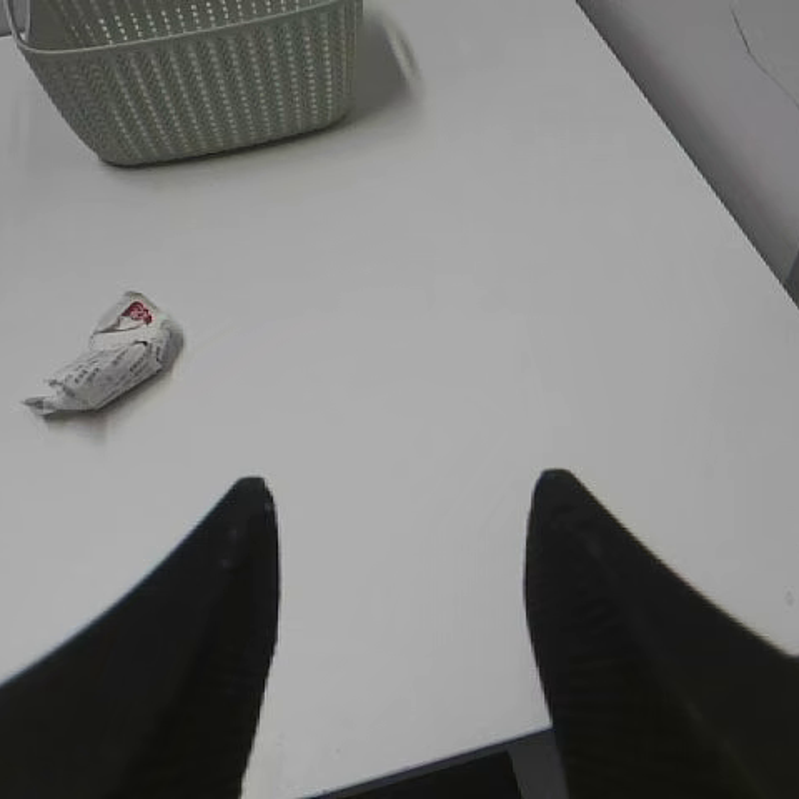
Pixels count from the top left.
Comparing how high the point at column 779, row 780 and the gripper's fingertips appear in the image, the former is lower.
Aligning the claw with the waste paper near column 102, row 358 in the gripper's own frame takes 5.4 in left and 3.2 in down.
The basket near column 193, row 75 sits 15.6 in from the gripper's fingertips.
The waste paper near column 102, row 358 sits 11.8 in from the gripper's fingertips.
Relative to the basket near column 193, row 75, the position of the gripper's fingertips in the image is lower.
